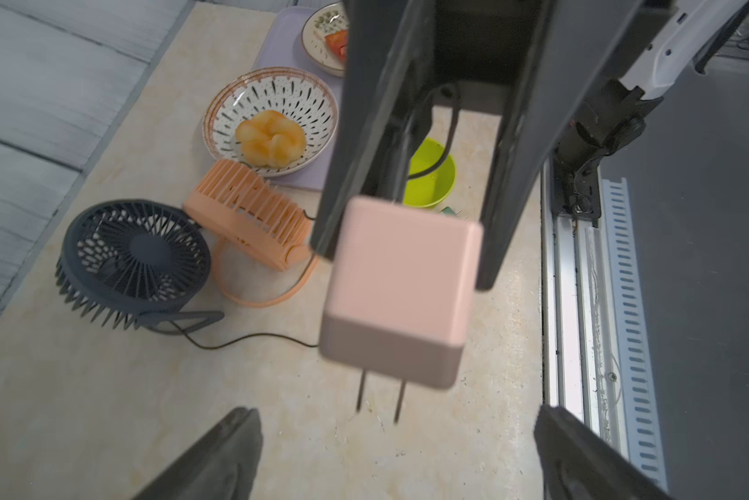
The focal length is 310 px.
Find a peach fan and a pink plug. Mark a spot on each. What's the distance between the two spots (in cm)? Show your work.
Peach fan: pixel (248, 210), depth ≈ 30.9 cm
Pink plug: pixel (402, 282), depth ≈ 7.6 cm
Difference across the image ≈ 14.8 cm
Depth difference = 30.9 - 7.6 = 23.3 cm
Distance = √(difference across the image² + depth difference²) = √(14.8² + 23.3²) = 27.6 cm
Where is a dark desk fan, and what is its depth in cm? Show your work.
Pixel: (132, 259)
Edge pixels: (135, 327), (151, 200)
Apparent span = √((151 - 135)² + (327 - 200)²) = 128 px
Physical span ≈ 13.4 cm
Depth = focal length × physical span / apparent span = 310 × 13.4 / 128 = 32.5 cm
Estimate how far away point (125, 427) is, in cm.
34.8
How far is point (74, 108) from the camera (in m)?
0.460
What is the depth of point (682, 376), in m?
0.377
